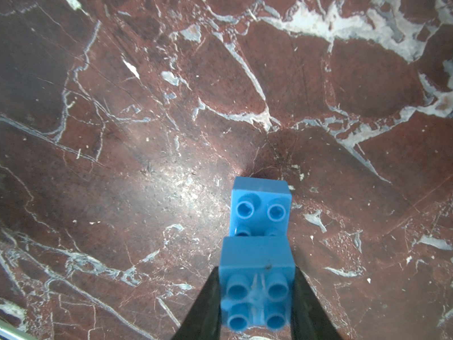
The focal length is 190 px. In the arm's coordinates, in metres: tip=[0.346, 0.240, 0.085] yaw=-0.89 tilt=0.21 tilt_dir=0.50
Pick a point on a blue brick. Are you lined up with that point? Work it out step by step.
Blue brick: at (256, 260)
Spot straight below the gripper: (256, 276)
Error right in the image ≈ 0.000 m
Error up in the image ≈ 0.016 m
Image right, in the arm's axes = (cos(yaw), sin(yaw)) = (cos(-0.89), sin(-0.89)) = (0.629, -0.777)
Image up, in the arm's axes = (-sin(yaw), cos(yaw)) = (0.777, 0.629)
Move = error right * image right + error up * image up = 0.000 * (0.629, -0.777) + 0.016 * (0.777, 0.629) = (0.012, 0.010) m
Goal = tip + move = (0.346, 0.240) + (0.012, 0.010) = (0.358, 0.250) m
Length of the move = sqrt(0.012^2 + 0.010^2) = 0.016 m
Lined up (within 0.02 m)? 0.016 < 0.02, so yes
